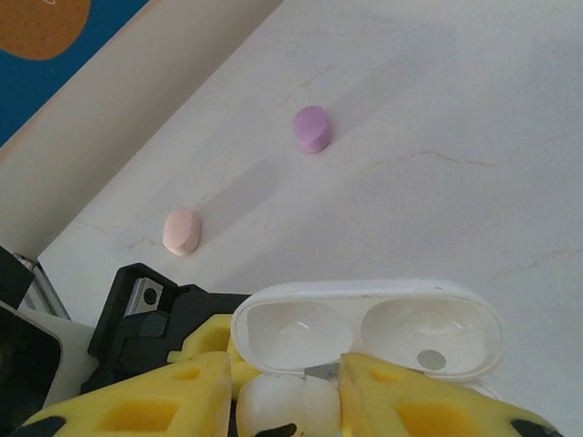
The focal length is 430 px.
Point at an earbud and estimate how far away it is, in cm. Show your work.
Location: (283, 410)
Opposite edges: (236, 414), (339, 414)
Apparent size = 339 - 236 = 103 px
Actual size ~ 1.9 cm
Distance from the camera = focal length * actual size / apparent size = 430 * 1.9 / 103 = 7.9 cm
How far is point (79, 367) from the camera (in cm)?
13.1
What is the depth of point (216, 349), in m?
0.120
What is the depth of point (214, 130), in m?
0.621
